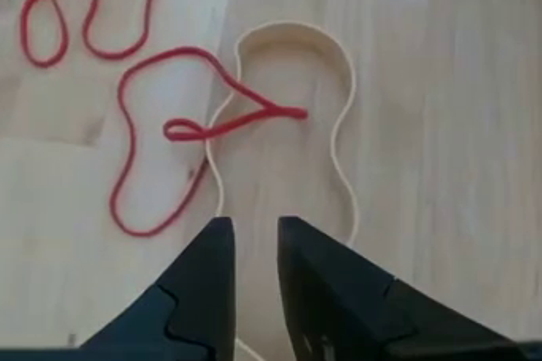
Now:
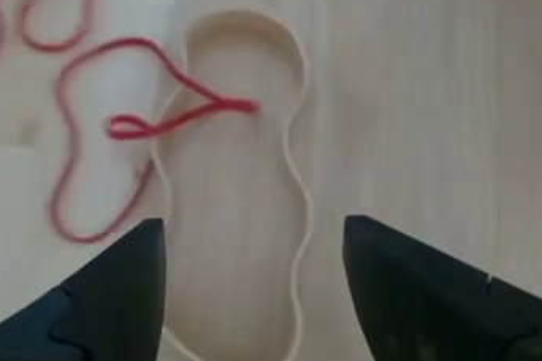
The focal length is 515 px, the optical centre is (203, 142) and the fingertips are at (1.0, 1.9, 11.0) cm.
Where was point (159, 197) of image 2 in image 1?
[211, 195]
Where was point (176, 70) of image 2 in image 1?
[230, 78]
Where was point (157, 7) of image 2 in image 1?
[212, 19]
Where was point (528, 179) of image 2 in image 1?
out of view
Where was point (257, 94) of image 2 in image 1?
[306, 102]
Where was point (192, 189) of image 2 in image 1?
[242, 188]
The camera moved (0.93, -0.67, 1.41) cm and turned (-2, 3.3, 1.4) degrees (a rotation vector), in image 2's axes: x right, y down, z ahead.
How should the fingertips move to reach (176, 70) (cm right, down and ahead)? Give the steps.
Same point in image 1: (230, 78)
Lens distortion: small
Without the rotation = (230, 78) rotated by (2, -3.3, -1.4) degrees = (199, 59)
Disparity in x = 199 − 176 = 23 px
Pixels from centre = 199 − 203 = -4 px
Depth = (focal length × move right − pixels from centre × move ahead) / disparity = (515 × 0.93 − (-4) × 1.41) / 23 = (478.95 − (-5.64)) / 23 = 484.59 / 23 = 21.1 cm
Right of the camera = (x − centre x) × depth / focal length = (176 − 203) × 21.1 / 515 = -1.1 cm
Down from the camera = (y − centre y) × depth / focal length = (70 − 142) × 21.1 / 515 = -2.9 cm
Offset = (right, down, depth) − fingertips = (-1.1, -2.9, 21.1) − (1.0, 1.9, 11.0) = (-2.1, -4.8, 10.1) cm
Would the fingertips close on that exact spot? no
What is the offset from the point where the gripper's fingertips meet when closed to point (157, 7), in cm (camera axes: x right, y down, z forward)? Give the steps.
Same point in image 1: (212, 19)
Lens distortion: small
Without the rotation = (212, 19) rotated by (2, -3.3, -1.4) degrees = (179, 0)
Disparity in x = 179 − 157 = 22 px
Pixels from centre = 179 − 203 = -24 px
Depth = (focal length × move right − pixels from centre × move ahead) / disparity = (515 × 0.93 − (-24) × 1.41) / 22 = (478.95 − (-33.84)) / 22 = 512.79 / 22 = 23.3 cm
Right of the camera = (x − centre x) × depth / focal length = (157 − 203) × 23.3 / 515 = -2.1 cm
Down from the camera = (y − centre y) × depth / focal length = (7 − 142) × 23.3 / 515 = -6.1 cm
Offset = (right, down, depth) − fingertips = (-2.1, -6.1, 23.3) − (1.0, 1.9, 11.0) = (-3.1, -8.0, 12.3) cm
Would the fingertips close on that exact spot? no
